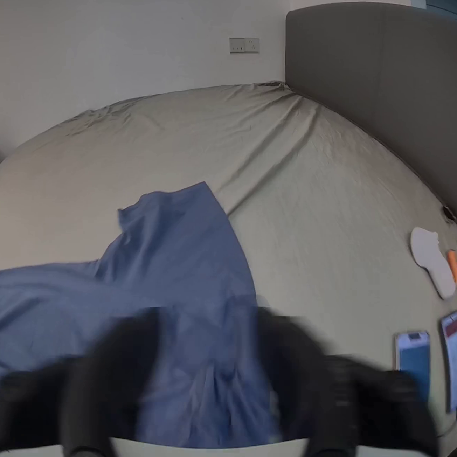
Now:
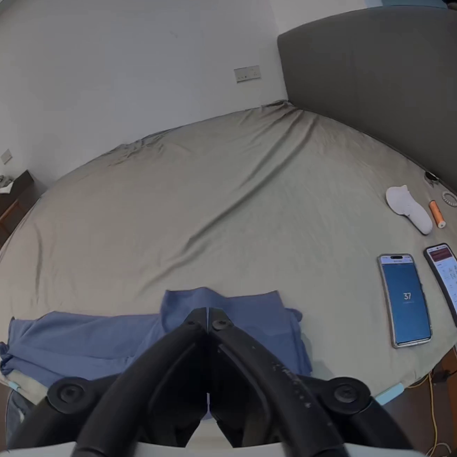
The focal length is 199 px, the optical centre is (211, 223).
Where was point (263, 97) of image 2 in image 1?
[257, 76]
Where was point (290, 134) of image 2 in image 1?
[288, 122]
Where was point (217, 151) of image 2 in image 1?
[194, 130]
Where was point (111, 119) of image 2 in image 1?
[79, 81]
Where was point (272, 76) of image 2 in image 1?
[272, 53]
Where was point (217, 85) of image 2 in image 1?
[206, 54]
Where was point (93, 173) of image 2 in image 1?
[49, 144]
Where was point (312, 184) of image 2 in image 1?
[320, 201]
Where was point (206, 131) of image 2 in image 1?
[185, 104]
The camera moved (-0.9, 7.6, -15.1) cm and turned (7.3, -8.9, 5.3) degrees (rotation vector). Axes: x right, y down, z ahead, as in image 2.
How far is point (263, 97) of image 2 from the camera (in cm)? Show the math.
Same point in image 1: (257, 76)
Lens distortion: too large to triangulate
Depth ≈ 118.6 cm
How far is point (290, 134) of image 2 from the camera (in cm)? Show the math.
Same point in image 1: (288, 122)
Lens distortion: too large to triangulate
Depth ≈ 69.4 cm
